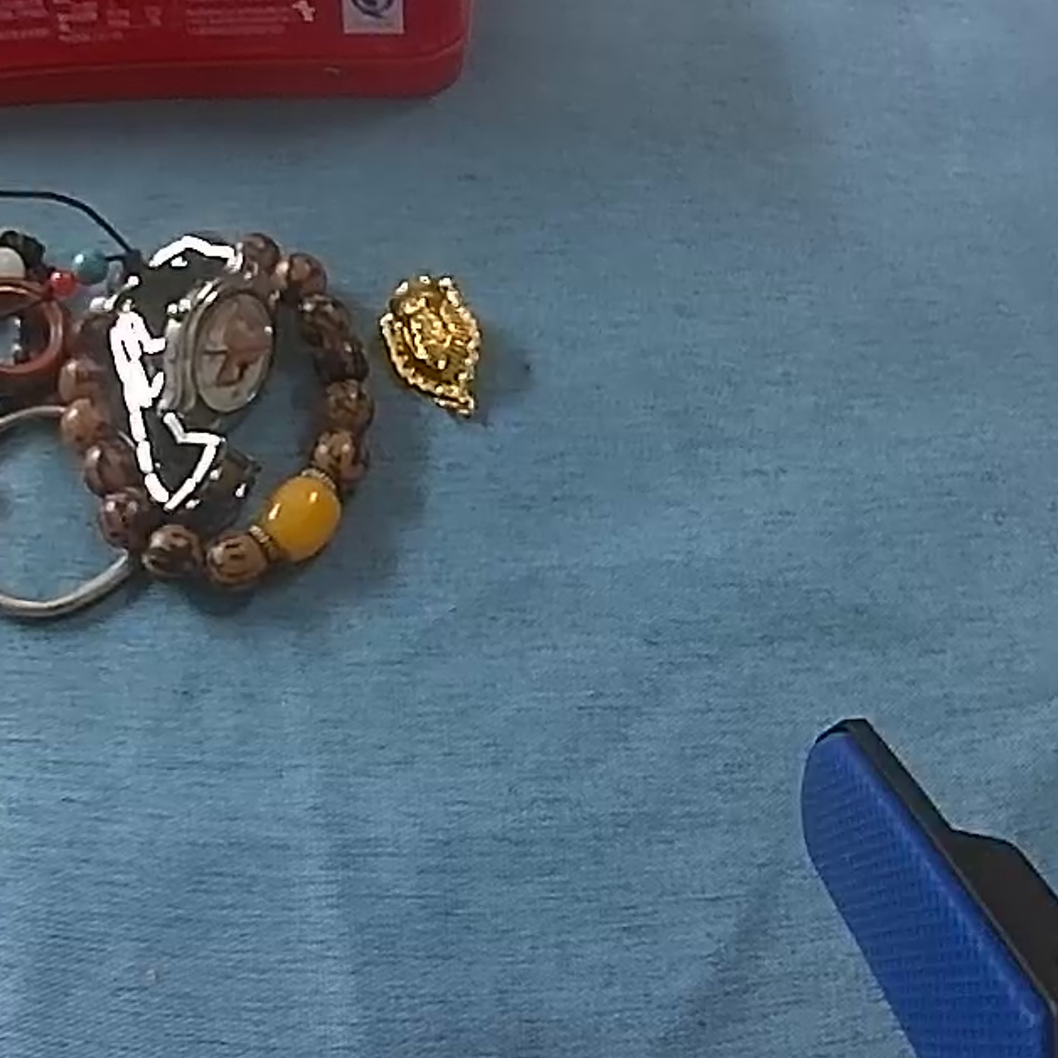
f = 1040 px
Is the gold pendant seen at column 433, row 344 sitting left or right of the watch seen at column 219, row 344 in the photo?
right

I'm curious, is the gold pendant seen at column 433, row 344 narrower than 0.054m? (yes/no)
yes

